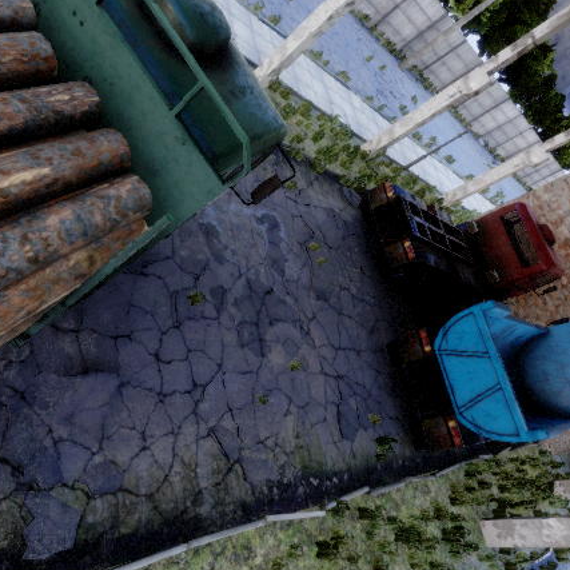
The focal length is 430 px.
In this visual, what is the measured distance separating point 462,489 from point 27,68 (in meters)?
13.7

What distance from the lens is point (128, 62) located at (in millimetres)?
2929

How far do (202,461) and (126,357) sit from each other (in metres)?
2.00

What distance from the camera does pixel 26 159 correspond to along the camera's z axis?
2.39 meters

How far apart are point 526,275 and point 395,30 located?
64.4 feet

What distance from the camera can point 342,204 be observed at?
1376 cm

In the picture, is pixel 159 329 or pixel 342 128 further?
pixel 342 128

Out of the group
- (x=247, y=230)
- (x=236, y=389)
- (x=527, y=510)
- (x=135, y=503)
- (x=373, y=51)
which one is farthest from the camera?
(x=373, y=51)

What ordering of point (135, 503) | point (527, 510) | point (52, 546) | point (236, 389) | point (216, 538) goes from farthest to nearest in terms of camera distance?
point (527, 510) > point (236, 389) > point (216, 538) > point (135, 503) > point (52, 546)

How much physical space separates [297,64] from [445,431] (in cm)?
1312

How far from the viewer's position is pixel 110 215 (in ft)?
8.99

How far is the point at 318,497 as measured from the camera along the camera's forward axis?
833 cm

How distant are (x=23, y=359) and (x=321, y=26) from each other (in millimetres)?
10519

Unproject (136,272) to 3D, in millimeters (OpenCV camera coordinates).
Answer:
(-2499, -222, 7016)

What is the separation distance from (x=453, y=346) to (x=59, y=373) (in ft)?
27.1

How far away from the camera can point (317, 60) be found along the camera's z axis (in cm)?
1681

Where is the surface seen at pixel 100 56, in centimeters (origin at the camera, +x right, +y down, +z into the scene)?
(-139, -172, 300)

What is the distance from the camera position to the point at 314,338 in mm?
10040

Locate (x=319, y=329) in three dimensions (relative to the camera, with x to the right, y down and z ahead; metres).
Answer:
(0.79, 1.00, 10.33)

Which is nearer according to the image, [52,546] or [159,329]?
[52,546]

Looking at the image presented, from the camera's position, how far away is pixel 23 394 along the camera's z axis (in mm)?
5232

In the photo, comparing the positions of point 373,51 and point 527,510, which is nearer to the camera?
point 527,510

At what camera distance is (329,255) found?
1183cm
